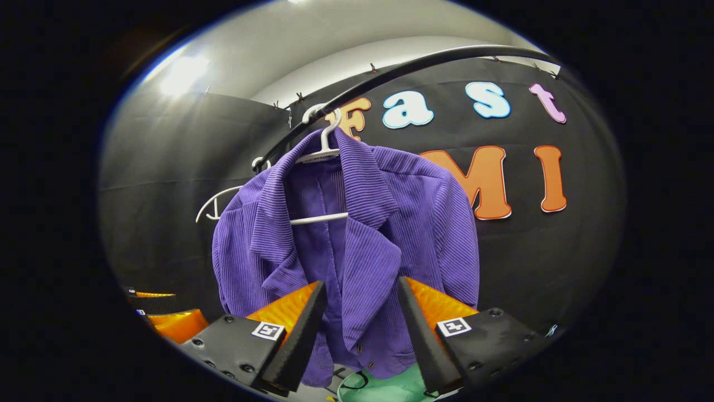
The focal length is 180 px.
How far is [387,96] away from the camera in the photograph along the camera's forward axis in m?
0.74

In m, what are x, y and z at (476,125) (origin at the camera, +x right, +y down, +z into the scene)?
(0.487, -0.377, 0.553)

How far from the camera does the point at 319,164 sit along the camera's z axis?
0.27 metres

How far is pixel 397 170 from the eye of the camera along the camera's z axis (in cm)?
25.4

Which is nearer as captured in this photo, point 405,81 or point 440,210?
point 440,210

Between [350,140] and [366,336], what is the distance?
346mm

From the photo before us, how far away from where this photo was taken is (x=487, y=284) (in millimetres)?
553

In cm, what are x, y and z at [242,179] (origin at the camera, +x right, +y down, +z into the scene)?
(-74.8, -19.0, 96.8)

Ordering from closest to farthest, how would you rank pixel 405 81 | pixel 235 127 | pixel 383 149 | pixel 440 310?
pixel 440 310 < pixel 383 149 < pixel 405 81 < pixel 235 127

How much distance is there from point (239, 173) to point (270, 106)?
55.9cm

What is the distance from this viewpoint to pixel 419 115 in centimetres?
66.9

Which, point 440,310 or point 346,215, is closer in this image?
point 440,310

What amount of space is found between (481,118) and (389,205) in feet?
2.32

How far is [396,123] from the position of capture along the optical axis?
2.358ft

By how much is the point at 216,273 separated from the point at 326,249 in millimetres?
213

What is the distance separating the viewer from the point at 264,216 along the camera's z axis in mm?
223

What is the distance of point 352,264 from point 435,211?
0.13m

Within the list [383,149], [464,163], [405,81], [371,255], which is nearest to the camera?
[371,255]

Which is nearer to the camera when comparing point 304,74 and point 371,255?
point 371,255

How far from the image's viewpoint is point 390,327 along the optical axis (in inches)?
8.60

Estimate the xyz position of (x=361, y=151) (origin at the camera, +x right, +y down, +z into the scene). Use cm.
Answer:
(0.3, -8.2, 23.0)

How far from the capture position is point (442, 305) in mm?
89

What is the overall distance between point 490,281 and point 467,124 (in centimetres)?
76.0
